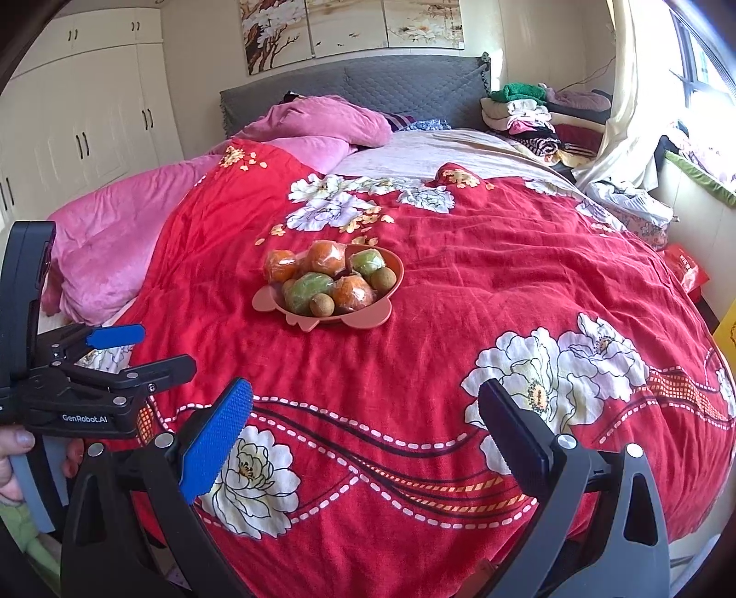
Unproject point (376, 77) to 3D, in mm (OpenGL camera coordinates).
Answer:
(92, 1638, -1567)

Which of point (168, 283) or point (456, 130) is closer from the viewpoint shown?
point (168, 283)

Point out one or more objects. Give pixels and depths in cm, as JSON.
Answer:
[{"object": "dish", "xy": [368, 318], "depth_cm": 25.3}, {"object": "fruits", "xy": [329, 281], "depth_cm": 28.7}]

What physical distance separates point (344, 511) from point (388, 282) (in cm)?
20.6

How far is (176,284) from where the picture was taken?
0.366 meters

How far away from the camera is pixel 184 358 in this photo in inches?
5.78

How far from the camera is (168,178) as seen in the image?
448 millimetres

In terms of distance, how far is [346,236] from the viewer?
396 millimetres

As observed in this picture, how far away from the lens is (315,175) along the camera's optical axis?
63.2 centimetres

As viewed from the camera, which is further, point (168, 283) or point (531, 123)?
point (531, 123)

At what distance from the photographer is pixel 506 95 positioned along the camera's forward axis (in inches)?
47.90

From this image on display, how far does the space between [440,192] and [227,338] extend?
1.406 feet

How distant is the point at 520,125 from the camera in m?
1.201

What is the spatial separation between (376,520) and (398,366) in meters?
0.119

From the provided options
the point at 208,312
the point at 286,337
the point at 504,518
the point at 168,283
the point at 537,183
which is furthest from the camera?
the point at 537,183

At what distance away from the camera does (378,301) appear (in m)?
0.264

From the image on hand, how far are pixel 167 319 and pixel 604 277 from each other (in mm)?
547

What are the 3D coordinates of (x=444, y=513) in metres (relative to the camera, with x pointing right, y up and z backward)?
(0.050, -0.132, -0.136)
